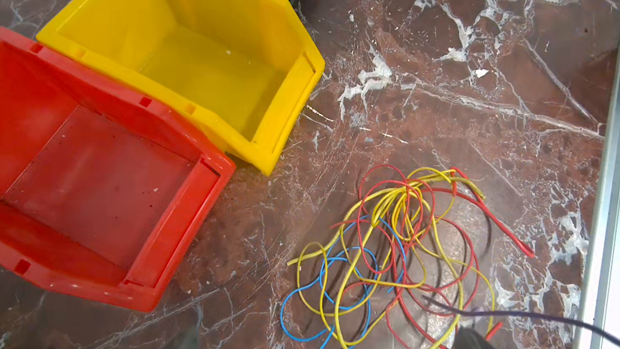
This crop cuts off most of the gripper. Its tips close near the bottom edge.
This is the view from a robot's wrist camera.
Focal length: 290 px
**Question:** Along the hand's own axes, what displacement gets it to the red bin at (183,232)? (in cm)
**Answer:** Left: 11 cm, then down: 4 cm, then forward: 11 cm

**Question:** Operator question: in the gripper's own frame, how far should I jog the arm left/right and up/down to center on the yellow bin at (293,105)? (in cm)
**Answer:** Left: 3 cm, then up: 3 cm

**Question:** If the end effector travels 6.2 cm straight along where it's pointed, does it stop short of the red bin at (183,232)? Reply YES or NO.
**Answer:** YES

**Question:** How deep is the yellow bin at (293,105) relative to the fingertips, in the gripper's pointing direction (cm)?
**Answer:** 20 cm

